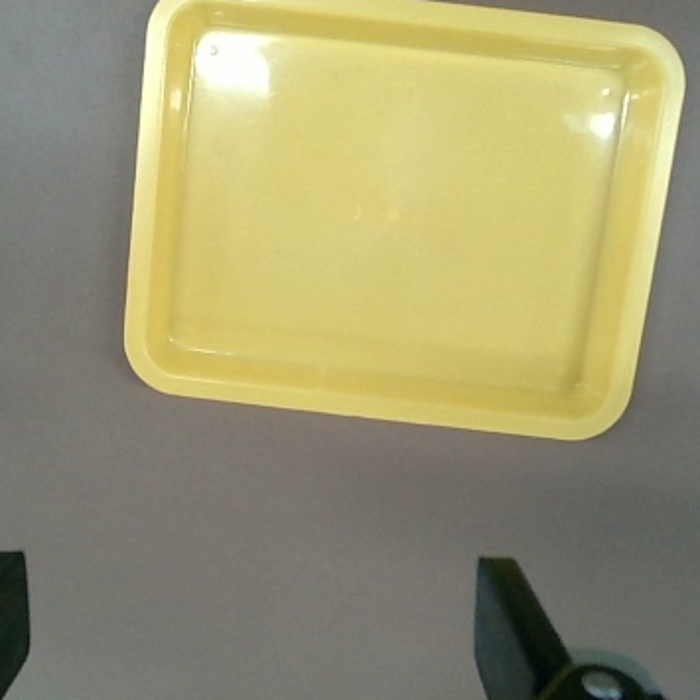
**Question:** How far do the arm's fingertips sit from the yellow tray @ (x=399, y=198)? Answer in centimeters. Answer in a sentence.
**Answer:** I'd put it at 37.2cm.

